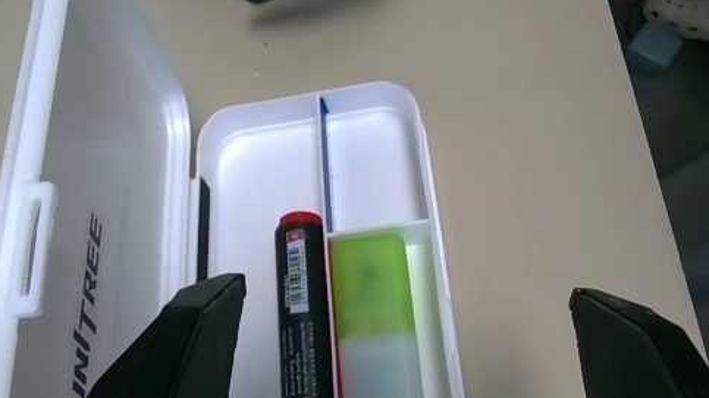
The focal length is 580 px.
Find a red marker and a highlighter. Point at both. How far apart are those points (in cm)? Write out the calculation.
Red marker: at (304, 382), depth ≈ 18.4 cm
Highlighter: at (377, 367), depth ≈ 18.6 cm
Gap across the image ≈ 2.4 cm
Depth gap = 18.6 − 18.4 = 0.2 cm
Distance = √(gap across the image² + depth gap²) = √(2.4² + 0.2²) = 2.4 cm
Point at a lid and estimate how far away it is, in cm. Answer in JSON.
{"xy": [77, 294], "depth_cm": 14.6}
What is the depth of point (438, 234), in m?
0.207
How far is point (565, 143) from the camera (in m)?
0.218
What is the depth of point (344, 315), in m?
0.192
